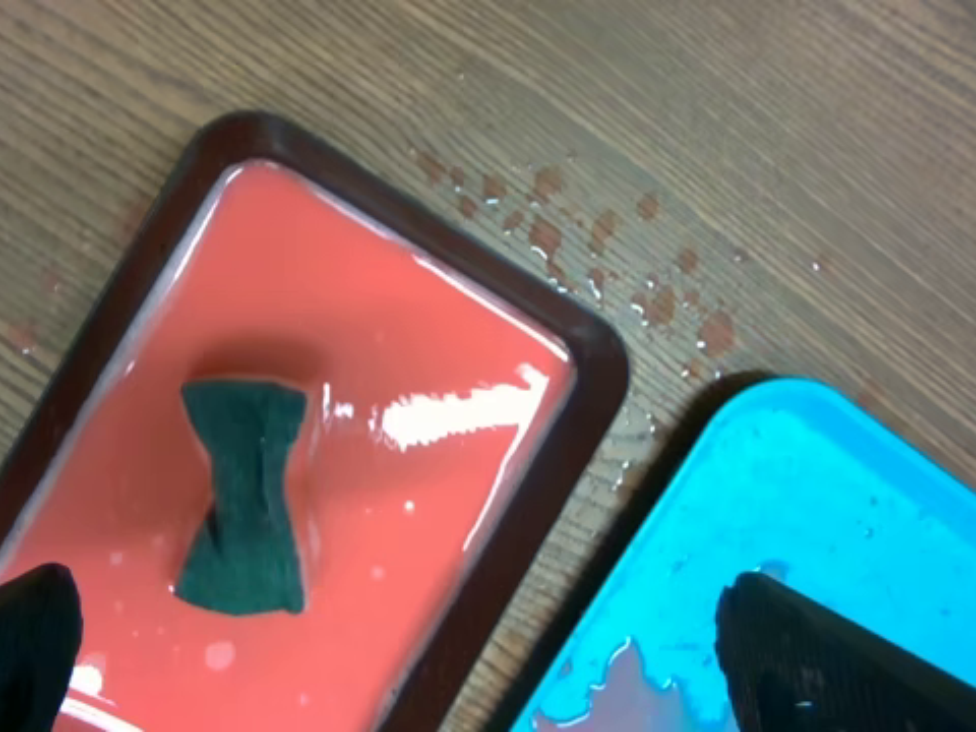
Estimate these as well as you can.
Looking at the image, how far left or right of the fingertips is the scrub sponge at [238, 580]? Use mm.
Best guess: 61 millimetres left.
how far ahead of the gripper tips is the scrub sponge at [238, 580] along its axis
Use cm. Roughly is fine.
12 centimetres along the approach axis.
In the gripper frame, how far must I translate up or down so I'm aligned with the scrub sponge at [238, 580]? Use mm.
Move 109 millimetres down.
